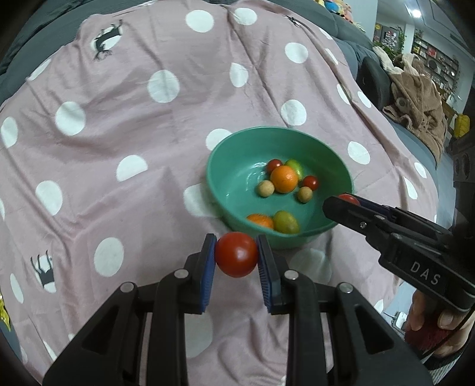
(1) To shove the pink polka-dot cloth at pixel (134, 125) toward the middle of the image, which side of it do you press on, left or right?
Solution: left
(2) Cropping in from just one edge, from which edge, top or bottom, would the round red tomato at pixel (237, 254) survive longer than the orange at pixel (284, 179)?
Solution: top
